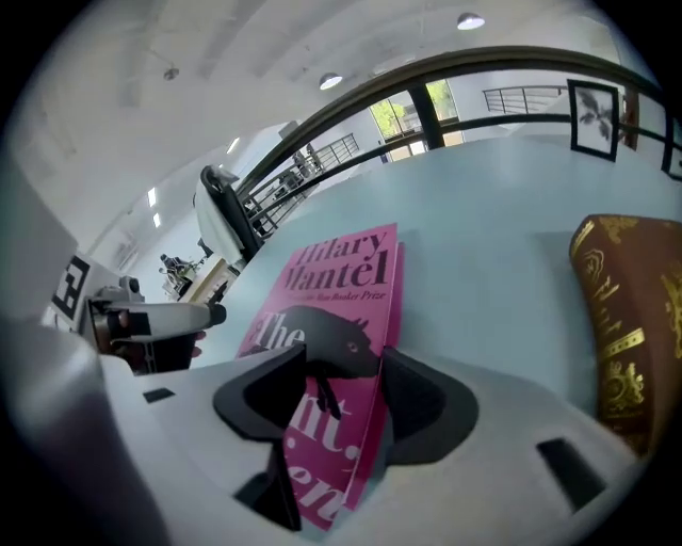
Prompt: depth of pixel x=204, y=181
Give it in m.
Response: The depth is 0.535 metres.

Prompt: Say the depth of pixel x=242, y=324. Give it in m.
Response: Approximately 0.246 metres.

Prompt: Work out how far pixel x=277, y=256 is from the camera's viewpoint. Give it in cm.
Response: 36.4 centimetres or so.

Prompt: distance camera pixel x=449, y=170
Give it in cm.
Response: Roughly 25.1 centimetres.

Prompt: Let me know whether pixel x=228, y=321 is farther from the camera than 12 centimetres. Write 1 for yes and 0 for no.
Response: 1

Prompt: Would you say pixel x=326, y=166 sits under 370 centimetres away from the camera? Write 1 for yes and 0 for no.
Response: 0

